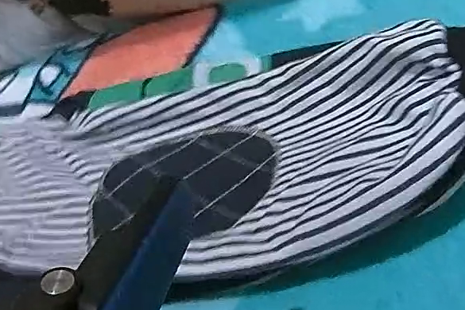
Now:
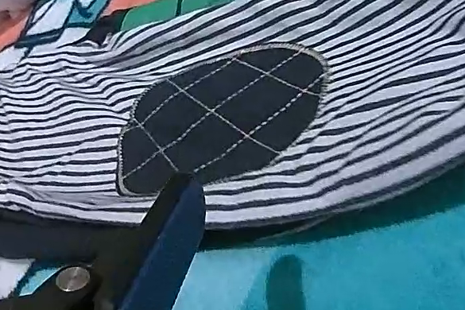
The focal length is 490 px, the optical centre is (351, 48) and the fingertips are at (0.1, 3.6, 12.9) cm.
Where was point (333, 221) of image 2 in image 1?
[288, 273]
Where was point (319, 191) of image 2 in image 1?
[276, 246]
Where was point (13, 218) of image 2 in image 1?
out of view
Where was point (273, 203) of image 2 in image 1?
[237, 257]
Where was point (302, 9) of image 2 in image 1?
[256, 97]
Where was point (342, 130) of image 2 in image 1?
[293, 198]
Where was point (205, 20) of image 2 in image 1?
[168, 104]
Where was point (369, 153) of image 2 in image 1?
[317, 213]
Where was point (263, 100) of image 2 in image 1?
[223, 175]
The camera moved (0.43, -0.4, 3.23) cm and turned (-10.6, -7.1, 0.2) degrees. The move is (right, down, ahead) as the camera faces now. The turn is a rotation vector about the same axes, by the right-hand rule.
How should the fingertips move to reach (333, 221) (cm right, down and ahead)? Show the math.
Same point in image 1: (288, 273)
Lens distortion: too large to triangulate
Depth by eye ≈ 15.5 cm
Right of the camera ≈ -0.6 cm
Down from the camera ≈ 5.7 cm
Offset = (right, down, depth) - fingertips = (-0.6, 5.7, 15.5) - (0.1, 3.6, 12.9) = (-0.7, 2.1, 2.6) cm
Would the fingertips close on that exact spot? no
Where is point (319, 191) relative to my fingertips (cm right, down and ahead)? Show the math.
Same point in image 1: (276, 246)
Lens distortion: too large to triangulate
Depth by eye ≈ 14.3 cm
Right of the camera = (x - centre x) * depth / focal length = (319 - 351) * 14.3 / 490 = -0.9 cm
Down from the camera = (y - centre y) * depth / focal length = (191 - 48) * 14.3 / 490 = 4.2 cm
Offset = (right, down, depth) - fingertips = (-0.9, 4.2, 14.3) - (0.1, 3.6, 12.9) = (-1.0, 0.6, 1.4) cm
Would the fingertips close on that exact spot? maybe
